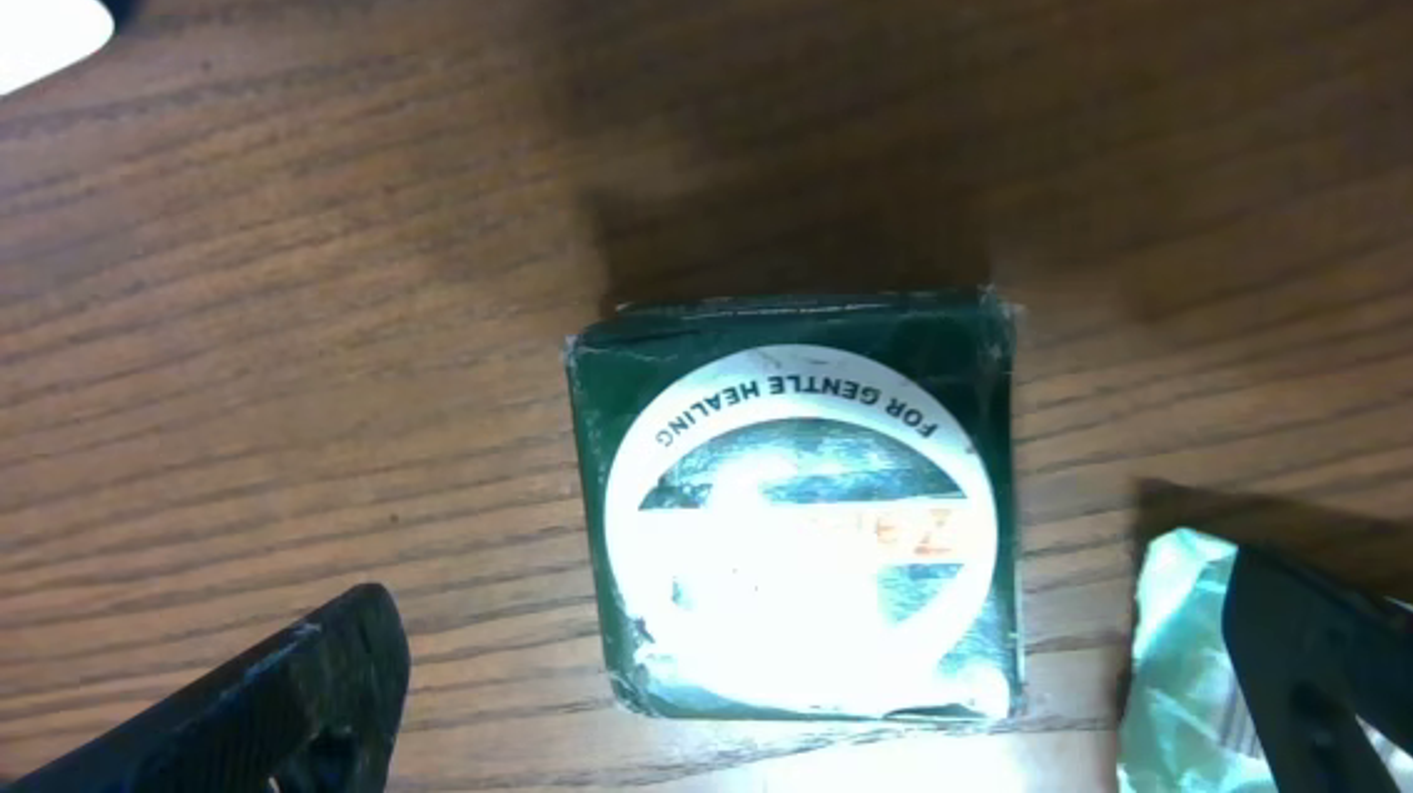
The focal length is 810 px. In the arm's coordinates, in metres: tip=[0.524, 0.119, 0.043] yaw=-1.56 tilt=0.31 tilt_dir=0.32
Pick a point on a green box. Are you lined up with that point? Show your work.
Green box: pixel (798, 507)
Where the gripper would land: (801, 576)
Gap right in the picture ≈ -0.001 m
Gap up in the picture ≈ 0.010 m
Picture right, in the arm's axes = (cos(yaw), sin(yaw)) = (cos(-1.56), sin(-1.56)) = (0.011, -1.000)
Picture up, in the arm's axes = (-sin(yaw), cos(yaw)) = (1.000, 0.011)
Move = gap right * picture right + gap up * picture up = -0.001 * (0.011, -1.000) + 0.010 * (1.000, 0.011) = (0.010, 0.001) m
New position = tip + move = (0.524, 0.119) + (0.010, 0.001) = (0.534, 0.120) m
Distance to move = sqrt(0.010^2 + 0.001^2) = 0.010 m
Lined up (within 0.02 m)? 0.010 < 0.02, so yes
